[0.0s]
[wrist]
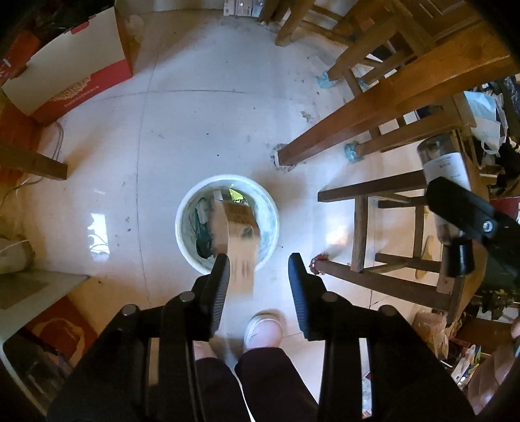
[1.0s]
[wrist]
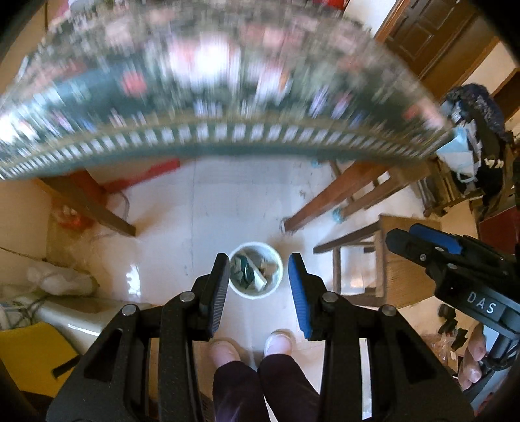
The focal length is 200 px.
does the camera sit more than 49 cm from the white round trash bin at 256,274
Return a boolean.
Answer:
true
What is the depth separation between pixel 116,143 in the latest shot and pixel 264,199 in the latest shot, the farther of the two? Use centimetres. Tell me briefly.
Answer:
By about 72.2 cm.
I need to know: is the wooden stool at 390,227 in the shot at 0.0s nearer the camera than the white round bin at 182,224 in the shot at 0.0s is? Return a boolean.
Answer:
false
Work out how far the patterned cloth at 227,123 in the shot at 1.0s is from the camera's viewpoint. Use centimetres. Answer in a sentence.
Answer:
It's about 16.7 cm away.
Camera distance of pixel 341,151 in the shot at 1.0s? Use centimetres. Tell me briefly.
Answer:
Around 22.3 cm.
